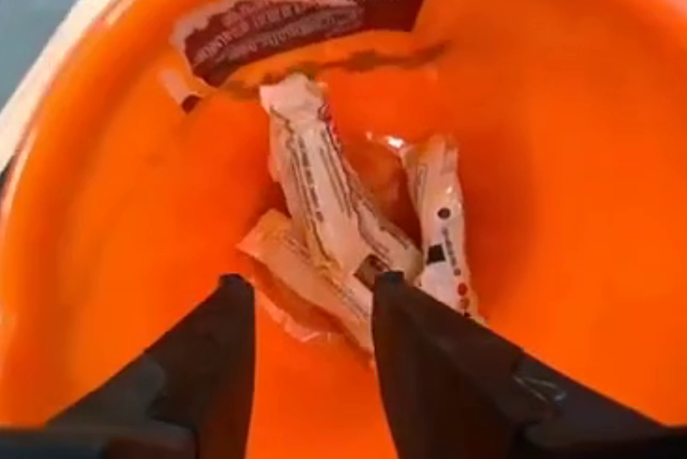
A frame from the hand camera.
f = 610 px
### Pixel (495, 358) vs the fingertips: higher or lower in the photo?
lower

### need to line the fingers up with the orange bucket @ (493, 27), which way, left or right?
right

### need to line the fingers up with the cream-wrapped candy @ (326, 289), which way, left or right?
right

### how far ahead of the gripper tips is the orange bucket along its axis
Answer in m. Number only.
0.060

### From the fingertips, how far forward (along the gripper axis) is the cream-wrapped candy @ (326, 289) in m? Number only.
0.105

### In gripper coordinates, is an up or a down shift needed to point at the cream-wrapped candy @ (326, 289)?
down

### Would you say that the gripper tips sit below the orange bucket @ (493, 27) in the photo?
yes

